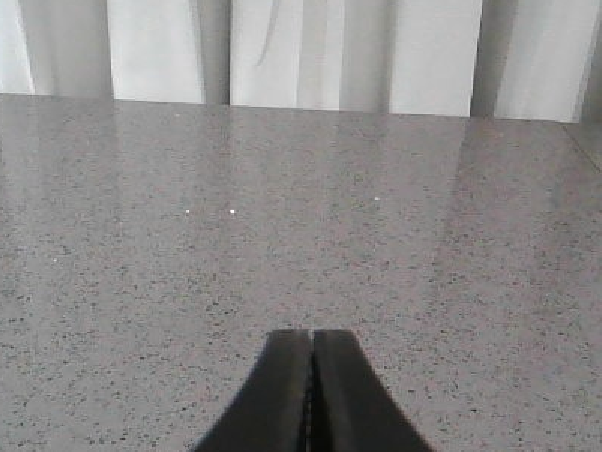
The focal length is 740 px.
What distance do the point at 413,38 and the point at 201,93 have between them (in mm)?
241

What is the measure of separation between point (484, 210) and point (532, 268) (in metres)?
0.09

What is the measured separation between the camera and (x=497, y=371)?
468 millimetres

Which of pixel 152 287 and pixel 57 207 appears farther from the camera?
pixel 57 207

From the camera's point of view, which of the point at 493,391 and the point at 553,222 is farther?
the point at 553,222

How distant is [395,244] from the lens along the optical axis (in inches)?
23.36

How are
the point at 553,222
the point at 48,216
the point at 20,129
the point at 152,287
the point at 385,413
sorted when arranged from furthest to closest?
1. the point at 20,129
2. the point at 553,222
3. the point at 48,216
4. the point at 152,287
5. the point at 385,413

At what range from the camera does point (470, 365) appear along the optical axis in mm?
471

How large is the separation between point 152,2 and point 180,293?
38.8 cm

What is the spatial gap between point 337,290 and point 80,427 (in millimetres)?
200

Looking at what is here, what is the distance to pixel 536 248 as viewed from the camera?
0.60 m

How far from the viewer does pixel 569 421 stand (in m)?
0.43

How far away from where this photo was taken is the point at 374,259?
57.2 centimetres

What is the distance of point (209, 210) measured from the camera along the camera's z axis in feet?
2.04

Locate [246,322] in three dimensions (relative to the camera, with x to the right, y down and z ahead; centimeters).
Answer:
(-3.6, 6.4, 49.6)

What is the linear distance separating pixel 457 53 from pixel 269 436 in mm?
764

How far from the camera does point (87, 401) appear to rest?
426 millimetres

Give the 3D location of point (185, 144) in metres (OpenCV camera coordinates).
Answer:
(-0.114, -0.080, 0.729)

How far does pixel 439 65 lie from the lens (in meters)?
0.81

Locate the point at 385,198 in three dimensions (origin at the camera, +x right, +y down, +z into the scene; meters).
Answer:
(0.075, -0.024, 0.658)

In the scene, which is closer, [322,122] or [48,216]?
[48,216]

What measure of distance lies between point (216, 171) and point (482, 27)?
13.78 inches

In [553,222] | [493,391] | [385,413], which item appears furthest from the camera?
[553,222]
